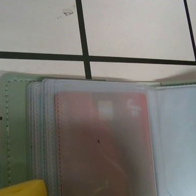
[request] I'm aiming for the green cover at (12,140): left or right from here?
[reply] Left for the green cover at (12,140).
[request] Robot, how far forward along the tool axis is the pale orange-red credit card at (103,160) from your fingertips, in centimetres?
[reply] 1.7 centimetres along the approach axis.
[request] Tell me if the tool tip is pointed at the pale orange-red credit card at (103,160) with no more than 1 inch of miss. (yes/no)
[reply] Yes.
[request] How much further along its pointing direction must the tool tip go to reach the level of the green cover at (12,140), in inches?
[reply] About 0.6 inches, forward only.
